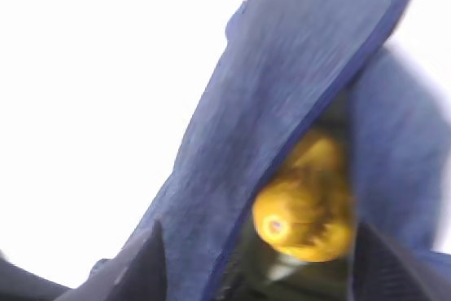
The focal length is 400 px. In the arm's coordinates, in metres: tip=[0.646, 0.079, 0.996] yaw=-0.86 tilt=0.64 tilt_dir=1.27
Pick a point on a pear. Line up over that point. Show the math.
Pear: at (305, 217)
Where the gripper would land: (306, 238)
Error right in the picture ≈ 0.000 m
Error up in the picture ≈ 0.009 m
Picture right, in the arm's axes = (cos(yaw), sin(yaw)) = (cos(-0.86), sin(-0.86)) = (0.652, -0.758)
Picture up, in the arm's axes = (-sin(yaw), cos(yaw)) = (0.758, 0.652)
Move = error right × picture right + error up × picture up = 0.000 × (0.652, -0.758) + 0.009 × (0.758, 0.652) = (0.007, 0.006) m
Target = tip + move = (0.646, 0.079) + (0.007, 0.006) = (0.653, 0.085) m
Length of the move = √(0.007² + 0.006²) = 0.009 m
Lined up already (within 0.02 m)? 0.009 < 0.02, so yes
